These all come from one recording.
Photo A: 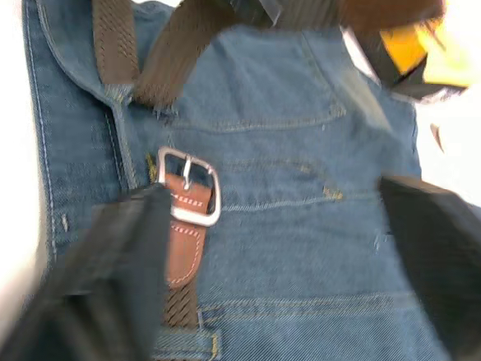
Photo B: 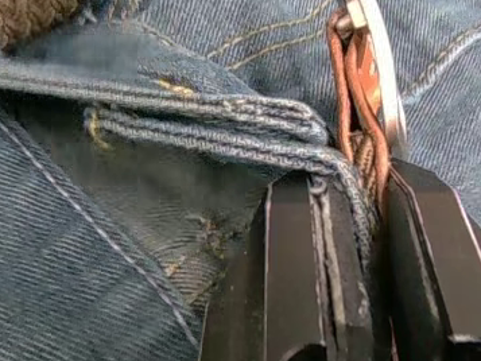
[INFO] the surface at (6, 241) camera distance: 11.1 centimetres.
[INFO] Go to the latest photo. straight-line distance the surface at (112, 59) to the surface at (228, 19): 4.2 centimetres.
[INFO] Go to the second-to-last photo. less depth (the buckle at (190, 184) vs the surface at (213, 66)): The buckle at (190, 184).
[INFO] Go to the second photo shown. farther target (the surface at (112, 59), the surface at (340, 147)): The surface at (112, 59).
